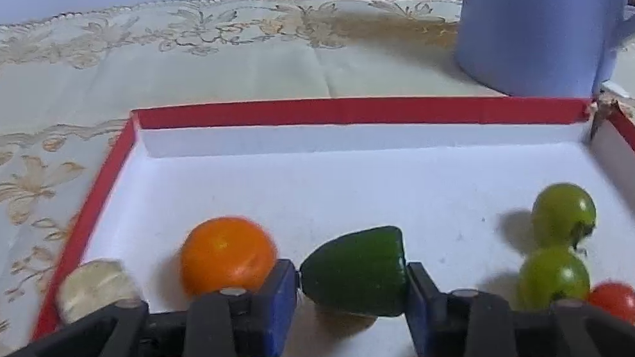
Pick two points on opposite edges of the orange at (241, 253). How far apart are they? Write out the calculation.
Real span ≈ 4.0 cm
Edge pixels: (180, 259), (276, 250)
Span in pixels = √((276 - 180)² + (259 - 250)²) = 96 px
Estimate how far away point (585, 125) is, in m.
0.309
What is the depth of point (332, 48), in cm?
44.2
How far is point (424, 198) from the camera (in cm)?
26.4
